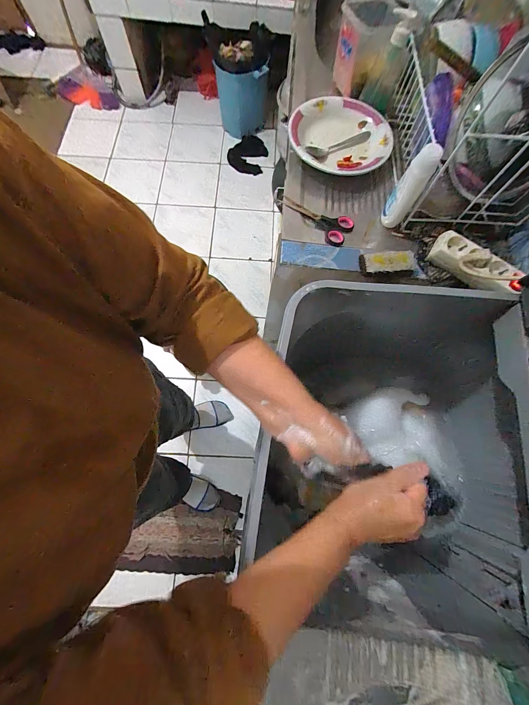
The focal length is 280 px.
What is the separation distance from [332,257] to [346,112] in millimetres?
354

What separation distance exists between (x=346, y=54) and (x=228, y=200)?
111.6 cm

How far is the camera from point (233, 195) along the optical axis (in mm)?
1600

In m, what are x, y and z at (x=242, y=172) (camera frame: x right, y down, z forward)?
(-0.123, -0.987, 1.543)

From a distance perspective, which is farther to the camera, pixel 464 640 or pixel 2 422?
pixel 464 640

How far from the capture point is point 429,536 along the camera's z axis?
565 mm

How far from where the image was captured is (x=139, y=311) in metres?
0.25

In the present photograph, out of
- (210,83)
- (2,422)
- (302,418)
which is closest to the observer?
(2,422)

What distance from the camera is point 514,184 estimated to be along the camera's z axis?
1.522 feet

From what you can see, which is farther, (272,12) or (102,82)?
(102,82)

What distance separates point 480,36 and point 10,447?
893 millimetres

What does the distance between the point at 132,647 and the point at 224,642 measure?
0.202ft

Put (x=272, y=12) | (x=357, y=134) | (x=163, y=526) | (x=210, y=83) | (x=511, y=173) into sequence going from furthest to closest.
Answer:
(x=210, y=83)
(x=272, y=12)
(x=163, y=526)
(x=357, y=134)
(x=511, y=173)

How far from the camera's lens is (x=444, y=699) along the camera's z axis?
0.27m

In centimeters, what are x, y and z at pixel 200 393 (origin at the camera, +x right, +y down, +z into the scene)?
(-27.2, 17.2, 119.3)

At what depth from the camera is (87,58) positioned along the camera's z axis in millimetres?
1657

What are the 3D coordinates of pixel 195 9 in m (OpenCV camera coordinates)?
(-0.321, -1.605, 1.318)

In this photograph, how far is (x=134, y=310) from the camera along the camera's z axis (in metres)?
0.24

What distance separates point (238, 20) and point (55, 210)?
75.60 inches

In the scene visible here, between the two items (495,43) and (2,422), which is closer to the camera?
(2,422)

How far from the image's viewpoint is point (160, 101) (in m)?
1.68

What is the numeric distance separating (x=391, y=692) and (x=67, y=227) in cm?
48.3

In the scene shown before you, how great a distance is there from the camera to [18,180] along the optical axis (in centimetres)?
14.7
